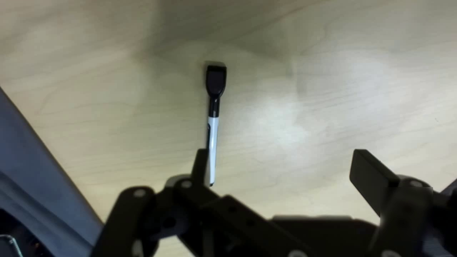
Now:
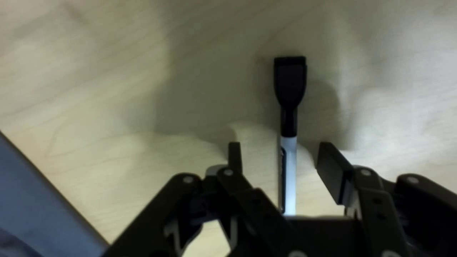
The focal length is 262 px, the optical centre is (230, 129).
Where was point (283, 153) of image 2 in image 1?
[209, 128]
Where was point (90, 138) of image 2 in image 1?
[74, 103]
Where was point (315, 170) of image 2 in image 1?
[229, 143]
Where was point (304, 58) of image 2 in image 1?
[225, 68]
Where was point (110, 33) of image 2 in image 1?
[100, 33]
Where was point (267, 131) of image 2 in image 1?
[200, 112]
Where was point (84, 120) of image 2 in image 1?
[72, 90]
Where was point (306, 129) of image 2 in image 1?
[224, 114]
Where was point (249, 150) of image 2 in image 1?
[187, 124]
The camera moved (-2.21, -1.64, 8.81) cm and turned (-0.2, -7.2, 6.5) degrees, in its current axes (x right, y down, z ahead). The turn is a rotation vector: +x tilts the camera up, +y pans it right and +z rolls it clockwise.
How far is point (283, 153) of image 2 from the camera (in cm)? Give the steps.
Same point in image 1: (209, 128)
Lens distortion: small
With the camera's turn undone = (209, 128) rotated by (0.2, 7.2, -6.5) degrees = (242, 128)
Parallax in x = 242 - 283 = -41 px
Pixels from centre = 242 - 230 = 12 px
Depth = (focal length * move right - pixels from centre * move ahead) / parallax = (262 * (-2.21) - 12 * 8.81) / (-41) = (-579.02 - 105.72) / (-41) = -684.74 / (-41) = 16.7 cm
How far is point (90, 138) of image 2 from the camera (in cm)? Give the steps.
Same point in image 1: (74, 103)
Lens distortion: small
With the camera's turn undone = (74, 103) rotated by (0.2, 7.2, -6.5) degrees = (114, 119)
Parallax in x = 114 - 90 = 24 px
Pixels from centre = 114 - 230 = -116 px
Depth = (focal length * move right - pixels from centre * move ahead) / parallax = (262 * (-2.21) - (-116) * 8.81) / 24 = (-579.02 - (-1021.96)) / 24 = 442.94 / 24 = 18.5 cm
